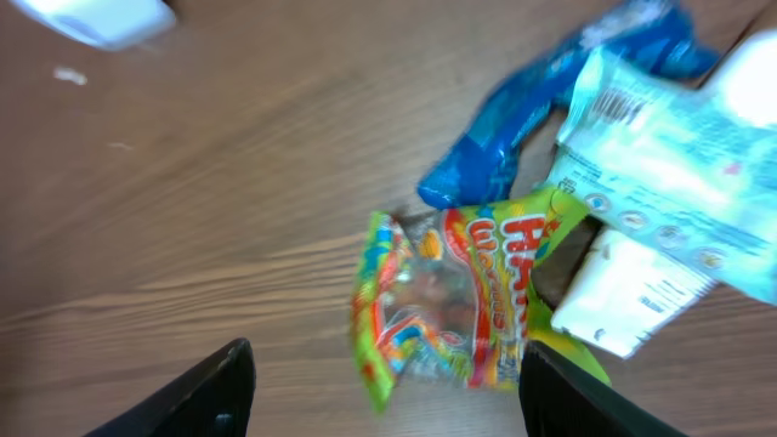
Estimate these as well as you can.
### How far in front of the end effector tip, along its axis, is the colourful snack bag @ (449,311)?
Options: 5 in | 19 in | 10 in
5 in

### If we only count the gripper's forward direction, how far is the teal packet from the fingertips?
Options: 16 in | 8 in | 4 in
4 in

### With a tolerance of 2 in, is the gripper pointed at the colourful snack bag @ (449,311)?
Options: Yes | No
No

### Side of the teal packet with respect to the end effector: left or right?
Options: left | right
right

